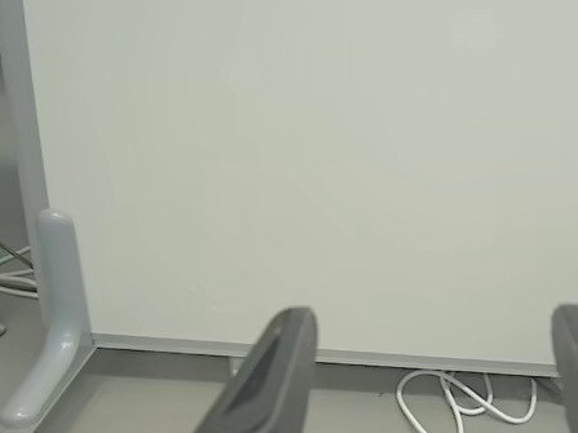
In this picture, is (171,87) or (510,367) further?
(510,367)

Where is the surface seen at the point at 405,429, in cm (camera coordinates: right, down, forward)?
(14.6, 27.5, 78.1)

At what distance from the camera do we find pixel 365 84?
2.213 feet

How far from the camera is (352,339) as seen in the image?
0.807m

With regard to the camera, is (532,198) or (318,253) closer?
(532,198)

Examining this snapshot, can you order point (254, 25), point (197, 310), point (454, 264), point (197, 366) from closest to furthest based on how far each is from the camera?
1. point (254, 25)
2. point (454, 264)
3. point (197, 310)
4. point (197, 366)

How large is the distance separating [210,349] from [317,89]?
36.6cm

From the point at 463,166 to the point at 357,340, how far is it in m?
0.269

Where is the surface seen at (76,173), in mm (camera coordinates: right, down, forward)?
(-223, -43, 771)

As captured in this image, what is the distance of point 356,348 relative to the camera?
811mm

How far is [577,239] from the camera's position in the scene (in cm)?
70.2

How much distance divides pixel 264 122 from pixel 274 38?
87mm

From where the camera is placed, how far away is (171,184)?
29.87 inches

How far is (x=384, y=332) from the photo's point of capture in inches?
31.36

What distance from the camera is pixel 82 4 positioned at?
0.695 m

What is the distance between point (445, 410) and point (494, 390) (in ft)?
0.293

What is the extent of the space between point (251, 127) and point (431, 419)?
0.431m

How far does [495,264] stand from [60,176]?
50.2 centimetres

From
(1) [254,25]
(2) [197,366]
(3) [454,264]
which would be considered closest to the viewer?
(1) [254,25]

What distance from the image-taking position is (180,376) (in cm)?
89.5

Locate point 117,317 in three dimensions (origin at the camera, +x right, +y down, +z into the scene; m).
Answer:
(-0.206, 0.128, 0.845)

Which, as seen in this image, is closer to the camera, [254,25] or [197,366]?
[254,25]

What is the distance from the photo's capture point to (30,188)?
0.789 m
